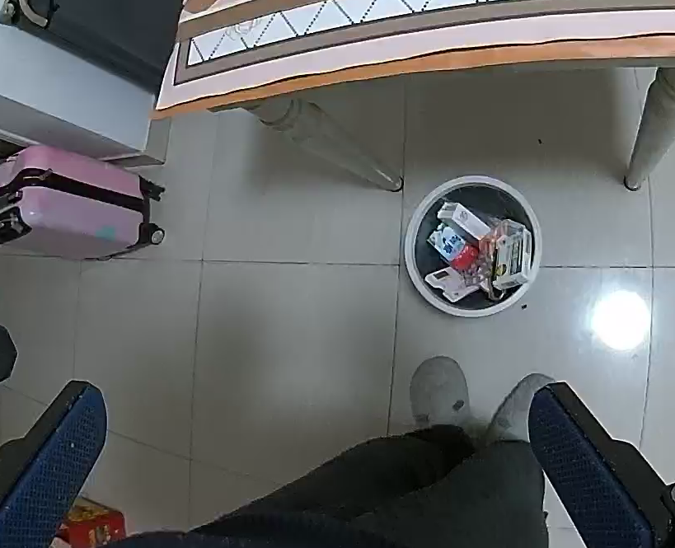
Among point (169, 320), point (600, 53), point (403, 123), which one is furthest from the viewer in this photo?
point (169, 320)

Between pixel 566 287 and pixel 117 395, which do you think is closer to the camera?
pixel 566 287

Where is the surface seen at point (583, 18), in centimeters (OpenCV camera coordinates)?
(23.5, -23.5, 39.5)

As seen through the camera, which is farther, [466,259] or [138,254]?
[138,254]

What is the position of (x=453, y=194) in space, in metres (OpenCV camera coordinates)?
(0.216, -0.146, 0.921)

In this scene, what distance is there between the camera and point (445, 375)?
3.515 feet

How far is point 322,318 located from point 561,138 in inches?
28.14

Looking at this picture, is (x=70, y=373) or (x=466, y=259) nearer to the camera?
(x=466, y=259)

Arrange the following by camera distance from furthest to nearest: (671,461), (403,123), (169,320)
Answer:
(169,320) > (403,123) > (671,461)

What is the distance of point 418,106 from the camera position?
120.7 centimetres

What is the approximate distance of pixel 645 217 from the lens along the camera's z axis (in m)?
0.962

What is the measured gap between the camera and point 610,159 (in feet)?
3.290

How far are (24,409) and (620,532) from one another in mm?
2198

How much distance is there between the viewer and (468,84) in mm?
1157

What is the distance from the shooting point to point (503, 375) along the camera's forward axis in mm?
1062

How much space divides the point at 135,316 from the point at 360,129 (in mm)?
897

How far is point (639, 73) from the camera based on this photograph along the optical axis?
38.42 inches

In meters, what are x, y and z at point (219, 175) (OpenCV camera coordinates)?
(-0.343, -0.287, 1.439)

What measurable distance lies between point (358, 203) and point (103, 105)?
79.7 cm

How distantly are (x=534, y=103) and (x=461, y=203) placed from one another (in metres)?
0.378

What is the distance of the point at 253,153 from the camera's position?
139.5 cm

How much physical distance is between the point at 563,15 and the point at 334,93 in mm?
966

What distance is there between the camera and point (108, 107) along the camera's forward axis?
52.25 inches
